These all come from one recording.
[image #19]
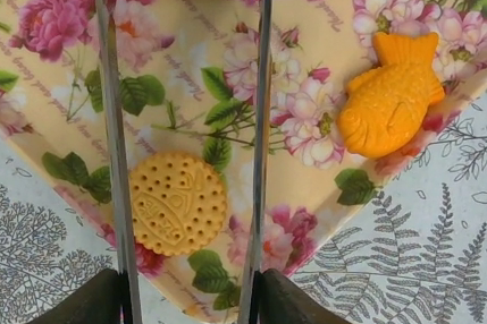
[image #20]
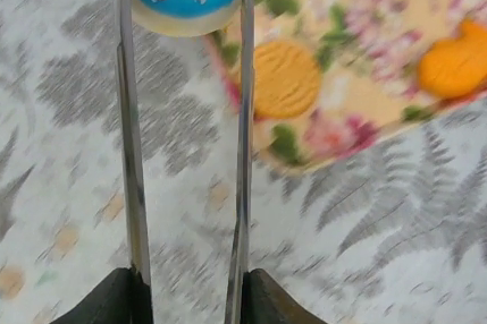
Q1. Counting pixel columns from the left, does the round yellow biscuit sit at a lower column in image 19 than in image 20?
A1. yes

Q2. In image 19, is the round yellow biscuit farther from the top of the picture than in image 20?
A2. yes

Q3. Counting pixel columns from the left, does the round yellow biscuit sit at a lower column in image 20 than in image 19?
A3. no

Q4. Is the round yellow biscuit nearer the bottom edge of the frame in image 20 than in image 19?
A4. no

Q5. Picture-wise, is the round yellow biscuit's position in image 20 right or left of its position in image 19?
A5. right

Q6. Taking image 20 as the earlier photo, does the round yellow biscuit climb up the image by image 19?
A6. no

